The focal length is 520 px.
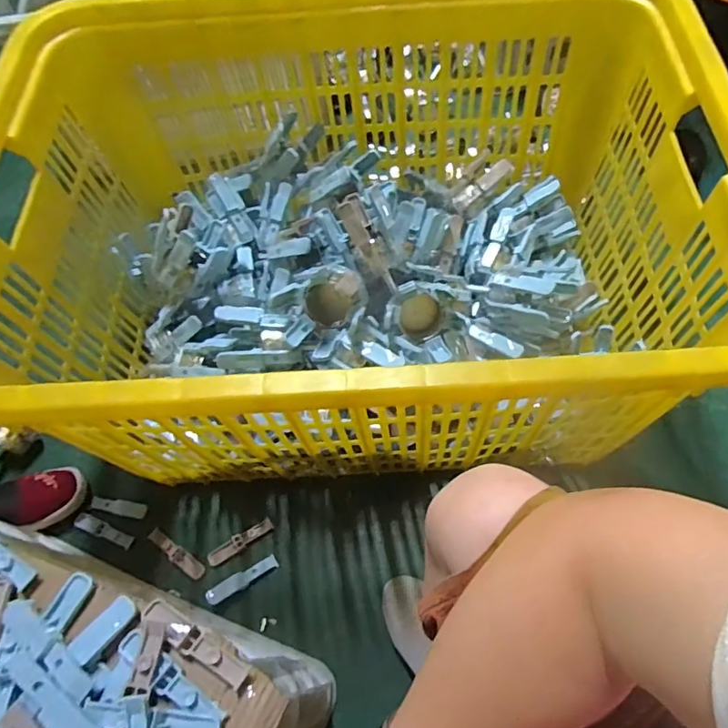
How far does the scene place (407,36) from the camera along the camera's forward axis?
0.76 meters

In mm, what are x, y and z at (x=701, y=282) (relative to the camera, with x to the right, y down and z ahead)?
(376, -88, 568)

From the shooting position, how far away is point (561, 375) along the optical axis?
0.41 meters

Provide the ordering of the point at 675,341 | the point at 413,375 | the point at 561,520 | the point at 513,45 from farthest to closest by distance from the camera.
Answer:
the point at 513,45 > the point at 675,341 > the point at 413,375 > the point at 561,520

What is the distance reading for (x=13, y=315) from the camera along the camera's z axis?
1.985 ft

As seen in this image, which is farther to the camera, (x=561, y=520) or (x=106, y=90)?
(x=106, y=90)

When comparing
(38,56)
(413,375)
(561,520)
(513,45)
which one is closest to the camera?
(561,520)

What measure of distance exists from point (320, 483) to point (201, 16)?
25.16 inches

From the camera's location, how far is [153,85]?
0.82m

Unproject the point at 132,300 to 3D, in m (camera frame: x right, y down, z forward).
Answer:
(-0.353, -0.092, 0.845)

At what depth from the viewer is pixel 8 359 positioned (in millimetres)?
587

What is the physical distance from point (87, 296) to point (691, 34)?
2.653 feet

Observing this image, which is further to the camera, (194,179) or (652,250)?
(194,179)

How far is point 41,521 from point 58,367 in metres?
0.25

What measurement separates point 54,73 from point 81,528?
0.60 meters

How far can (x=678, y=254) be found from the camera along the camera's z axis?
2.016 feet

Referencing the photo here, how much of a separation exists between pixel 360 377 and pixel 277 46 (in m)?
0.56

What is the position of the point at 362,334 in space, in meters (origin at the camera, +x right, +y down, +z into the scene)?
(0.001, -0.033, 0.649)

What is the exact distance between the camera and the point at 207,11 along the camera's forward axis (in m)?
0.72

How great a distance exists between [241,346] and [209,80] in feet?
1.33

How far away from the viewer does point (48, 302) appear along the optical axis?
2.185ft

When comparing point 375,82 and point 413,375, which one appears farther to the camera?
point 375,82

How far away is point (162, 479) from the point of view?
2.495ft
